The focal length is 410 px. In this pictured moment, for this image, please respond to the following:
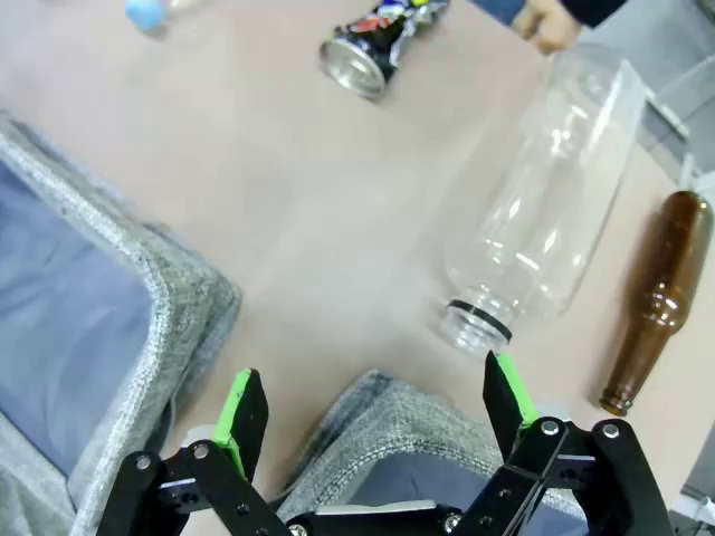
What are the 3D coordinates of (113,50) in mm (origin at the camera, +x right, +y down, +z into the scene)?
(-170, -153, 208)

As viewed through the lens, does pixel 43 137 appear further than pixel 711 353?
No

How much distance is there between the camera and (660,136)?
1.304 meters

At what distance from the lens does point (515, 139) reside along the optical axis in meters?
0.242

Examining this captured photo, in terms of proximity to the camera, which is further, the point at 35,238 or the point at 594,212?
the point at 594,212

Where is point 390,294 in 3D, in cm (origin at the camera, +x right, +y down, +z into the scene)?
(1.5, 1.0, 21.9)

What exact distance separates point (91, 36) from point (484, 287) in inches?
12.65

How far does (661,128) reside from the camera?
51.59 inches

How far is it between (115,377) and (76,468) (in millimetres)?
68

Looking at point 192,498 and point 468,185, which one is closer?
point 192,498

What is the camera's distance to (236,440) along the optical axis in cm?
10.5

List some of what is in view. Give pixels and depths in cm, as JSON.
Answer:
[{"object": "dark printed metal can", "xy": [373, 45], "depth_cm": 22.7}]

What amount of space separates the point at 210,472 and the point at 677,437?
35.9 centimetres

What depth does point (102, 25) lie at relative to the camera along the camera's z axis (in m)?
0.209

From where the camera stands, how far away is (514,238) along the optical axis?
0.235m

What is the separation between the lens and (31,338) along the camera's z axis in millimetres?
188

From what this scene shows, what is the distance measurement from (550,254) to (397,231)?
0.102 m

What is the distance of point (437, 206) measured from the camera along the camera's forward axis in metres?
0.227
